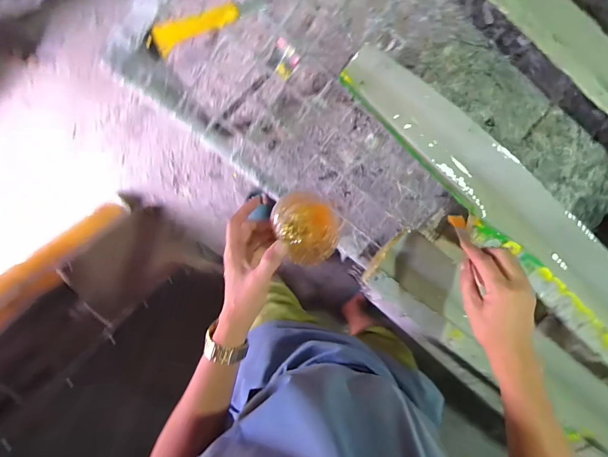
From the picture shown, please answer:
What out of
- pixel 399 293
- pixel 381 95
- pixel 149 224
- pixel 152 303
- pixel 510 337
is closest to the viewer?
pixel 510 337

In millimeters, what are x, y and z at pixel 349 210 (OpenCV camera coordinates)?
(79, -32, 616)

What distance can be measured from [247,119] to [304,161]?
114 mm

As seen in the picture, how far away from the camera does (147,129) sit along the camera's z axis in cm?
140.5

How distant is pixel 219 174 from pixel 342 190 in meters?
0.913

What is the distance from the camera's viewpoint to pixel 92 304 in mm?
1096

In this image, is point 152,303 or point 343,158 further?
point 152,303

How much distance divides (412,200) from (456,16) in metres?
0.293

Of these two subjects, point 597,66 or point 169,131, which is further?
point 169,131

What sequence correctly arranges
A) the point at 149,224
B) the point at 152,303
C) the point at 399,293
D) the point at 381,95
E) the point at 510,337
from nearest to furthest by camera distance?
the point at 510,337
the point at 381,95
the point at 399,293
the point at 152,303
the point at 149,224

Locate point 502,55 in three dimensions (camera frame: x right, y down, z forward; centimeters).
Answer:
(31.5, -27.3, 56.5)

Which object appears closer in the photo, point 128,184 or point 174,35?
point 174,35

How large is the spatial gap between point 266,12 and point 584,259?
604 mm

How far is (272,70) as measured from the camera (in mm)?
568

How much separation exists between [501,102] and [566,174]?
0.169m

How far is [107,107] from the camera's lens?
54.76 inches

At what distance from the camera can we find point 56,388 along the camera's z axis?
0.749m

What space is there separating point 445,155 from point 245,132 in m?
0.314

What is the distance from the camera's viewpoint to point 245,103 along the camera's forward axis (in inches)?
22.51

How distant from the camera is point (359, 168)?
23.83 inches

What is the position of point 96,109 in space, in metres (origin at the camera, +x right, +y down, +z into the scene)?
(-0.826, -0.474, 1.424)

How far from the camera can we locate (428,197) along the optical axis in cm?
61.7

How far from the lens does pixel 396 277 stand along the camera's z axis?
581mm
